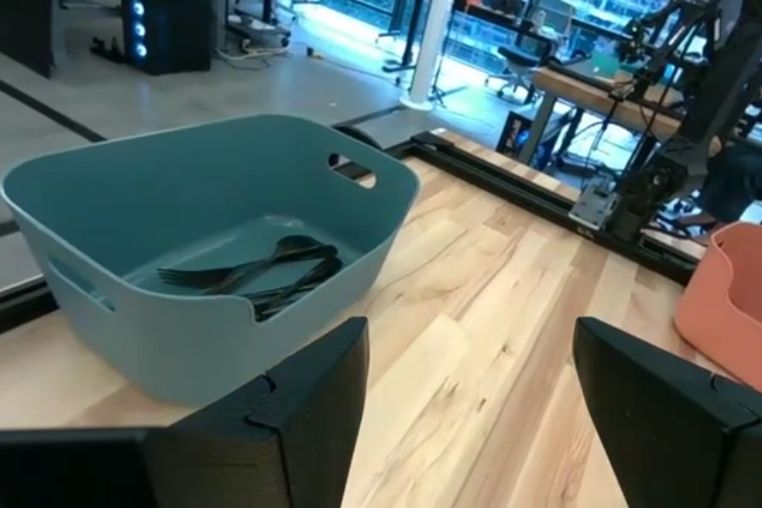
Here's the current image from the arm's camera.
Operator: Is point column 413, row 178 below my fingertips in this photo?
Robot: no
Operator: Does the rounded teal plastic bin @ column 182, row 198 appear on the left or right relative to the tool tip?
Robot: left
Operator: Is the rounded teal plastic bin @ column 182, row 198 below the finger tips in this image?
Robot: no
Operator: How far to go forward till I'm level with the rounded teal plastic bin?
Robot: around 29.6 cm
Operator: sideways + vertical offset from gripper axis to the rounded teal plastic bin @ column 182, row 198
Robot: left by 22.9 cm, down by 3.1 cm
